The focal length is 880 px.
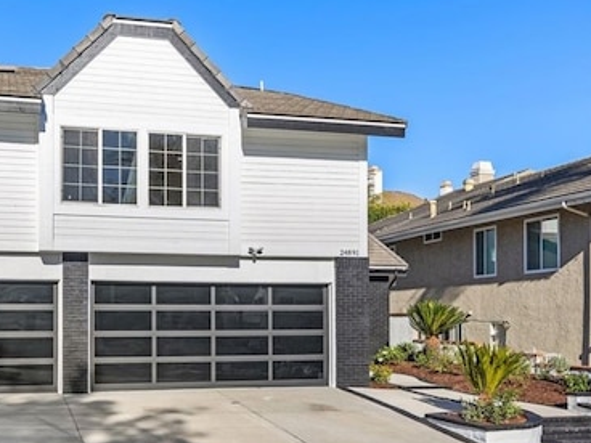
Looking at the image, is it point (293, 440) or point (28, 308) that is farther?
point (28, 308)

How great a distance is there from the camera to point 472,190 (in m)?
31.5

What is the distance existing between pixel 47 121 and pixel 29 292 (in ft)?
10.8

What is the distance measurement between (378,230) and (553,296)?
11.8 m

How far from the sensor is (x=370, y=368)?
18.9 m

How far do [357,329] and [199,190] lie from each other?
177 inches

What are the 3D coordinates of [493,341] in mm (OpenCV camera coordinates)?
(5392, 3258, 24460)

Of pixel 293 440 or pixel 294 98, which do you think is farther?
pixel 294 98

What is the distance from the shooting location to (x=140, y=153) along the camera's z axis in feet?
55.9

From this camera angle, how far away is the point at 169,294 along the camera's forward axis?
58.0 feet

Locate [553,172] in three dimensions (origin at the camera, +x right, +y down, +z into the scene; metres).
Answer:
(7.44, -1.42, 25.99)

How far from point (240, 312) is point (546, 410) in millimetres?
6206

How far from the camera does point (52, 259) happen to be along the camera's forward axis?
656 inches

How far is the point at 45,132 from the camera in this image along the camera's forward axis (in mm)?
16308

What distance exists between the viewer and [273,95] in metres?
21.2

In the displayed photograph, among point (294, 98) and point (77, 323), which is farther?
point (294, 98)

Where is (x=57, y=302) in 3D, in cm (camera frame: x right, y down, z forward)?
(-456, 155, 1671)

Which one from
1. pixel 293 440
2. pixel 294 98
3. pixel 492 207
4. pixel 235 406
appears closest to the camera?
pixel 293 440

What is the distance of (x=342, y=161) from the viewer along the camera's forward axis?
18910 millimetres

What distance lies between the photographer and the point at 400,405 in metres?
16.1

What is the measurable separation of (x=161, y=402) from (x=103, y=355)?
2029mm

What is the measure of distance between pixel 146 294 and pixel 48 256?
6.93 ft

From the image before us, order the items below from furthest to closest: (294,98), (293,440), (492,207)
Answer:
(492,207), (294,98), (293,440)
